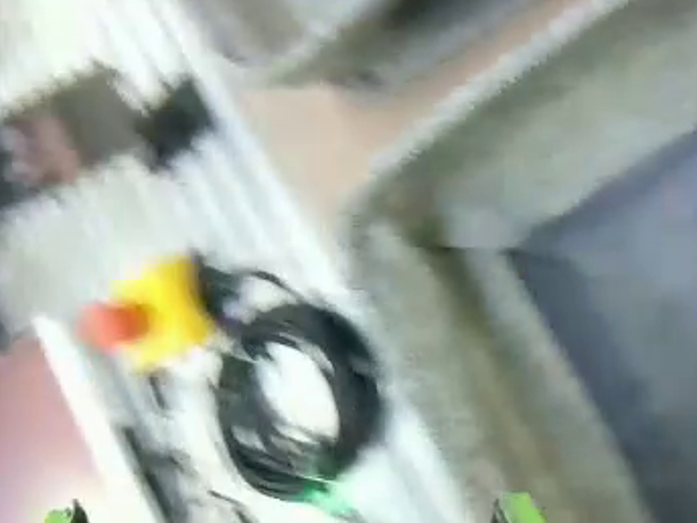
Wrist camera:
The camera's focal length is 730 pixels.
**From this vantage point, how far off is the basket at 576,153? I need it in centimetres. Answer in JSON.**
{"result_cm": 27.7}

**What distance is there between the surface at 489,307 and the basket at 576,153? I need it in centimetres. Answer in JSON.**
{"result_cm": 7.4}

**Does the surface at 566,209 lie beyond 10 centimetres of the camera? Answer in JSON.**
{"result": true}

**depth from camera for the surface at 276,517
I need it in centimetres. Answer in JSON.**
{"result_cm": 54.8}

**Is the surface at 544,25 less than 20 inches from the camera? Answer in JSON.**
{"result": true}

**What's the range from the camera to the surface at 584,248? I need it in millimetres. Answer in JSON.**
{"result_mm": 287}

